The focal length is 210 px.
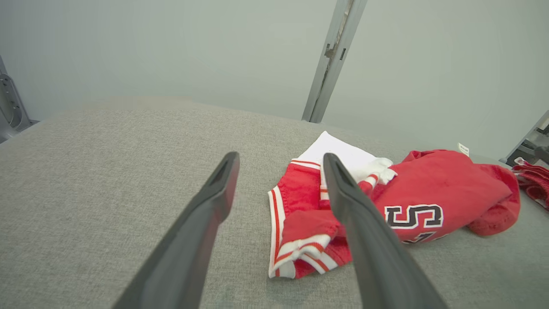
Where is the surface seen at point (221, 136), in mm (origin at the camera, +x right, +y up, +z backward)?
(-82, 17, -324)

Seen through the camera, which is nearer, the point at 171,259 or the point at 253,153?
the point at 171,259

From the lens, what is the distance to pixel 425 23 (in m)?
0.604

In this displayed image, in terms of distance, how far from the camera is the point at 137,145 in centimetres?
27.2

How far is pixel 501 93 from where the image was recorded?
0.742 meters

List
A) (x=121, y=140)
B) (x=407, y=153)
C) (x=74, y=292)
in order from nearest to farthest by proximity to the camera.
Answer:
(x=74, y=292), (x=121, y=140), (x=407, y=153)

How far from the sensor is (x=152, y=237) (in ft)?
0.587

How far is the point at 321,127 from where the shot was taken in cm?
44.6

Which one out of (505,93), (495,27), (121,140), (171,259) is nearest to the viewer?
(171,259)

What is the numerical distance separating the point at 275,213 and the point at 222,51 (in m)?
0.560

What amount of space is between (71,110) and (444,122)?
111.0 cm

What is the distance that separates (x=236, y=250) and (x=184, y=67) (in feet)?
2.033

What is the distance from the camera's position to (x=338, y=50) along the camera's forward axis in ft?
2.090

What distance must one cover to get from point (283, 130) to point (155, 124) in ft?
0.694

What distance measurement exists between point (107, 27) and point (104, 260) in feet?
2.241

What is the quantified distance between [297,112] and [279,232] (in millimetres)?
587

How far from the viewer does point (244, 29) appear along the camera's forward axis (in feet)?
1.945

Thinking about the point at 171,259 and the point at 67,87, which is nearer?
the point at 171,259

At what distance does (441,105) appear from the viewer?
758 mm

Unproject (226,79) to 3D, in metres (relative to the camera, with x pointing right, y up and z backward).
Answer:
(-0.153, 0.219, -0.668)

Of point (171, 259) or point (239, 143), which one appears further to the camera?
point (239, 143)

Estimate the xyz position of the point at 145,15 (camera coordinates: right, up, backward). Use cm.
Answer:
(-35.6, 36.4, -56.0)

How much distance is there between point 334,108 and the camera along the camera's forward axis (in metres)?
0.746
